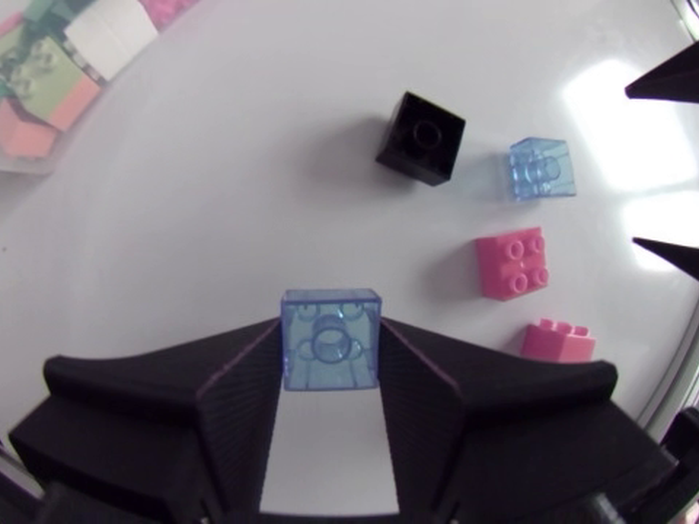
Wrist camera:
Estimate depth: the blue brick at (331, 328).
3.9 in
What depth does the camera see the surface at (389, 219) at?
6.0 in
Could you work out the distance between the surface at (417, 44) and the blue brick at (331, 328)?
6.2 in
